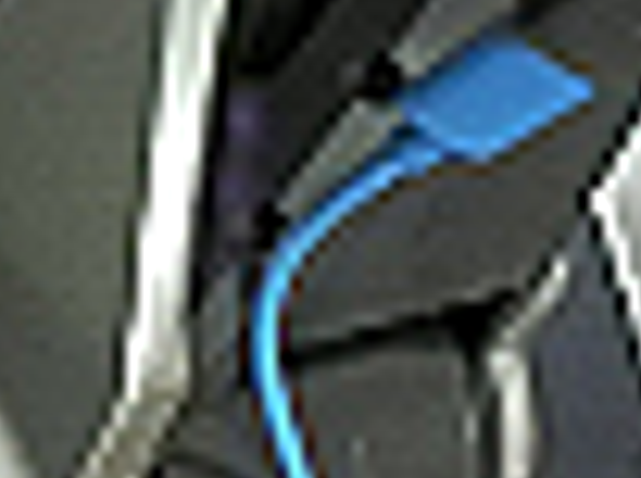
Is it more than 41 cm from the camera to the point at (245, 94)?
no
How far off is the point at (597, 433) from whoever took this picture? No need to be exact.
150 cm
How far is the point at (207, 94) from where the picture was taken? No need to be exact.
18 cm
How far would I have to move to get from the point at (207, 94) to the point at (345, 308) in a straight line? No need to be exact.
5 cm
